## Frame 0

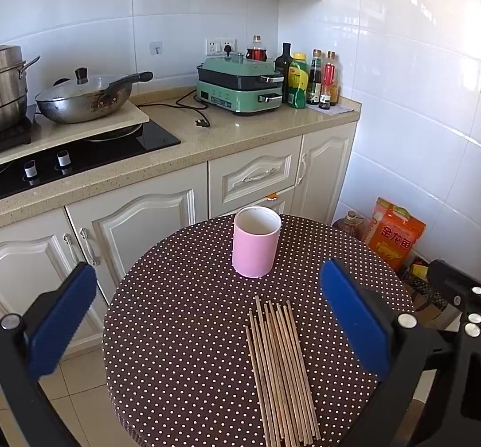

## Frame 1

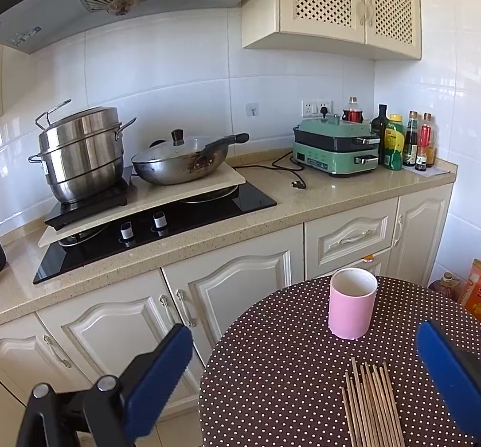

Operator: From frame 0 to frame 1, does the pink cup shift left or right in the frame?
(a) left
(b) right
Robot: b
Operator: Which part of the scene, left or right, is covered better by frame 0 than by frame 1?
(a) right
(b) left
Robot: a
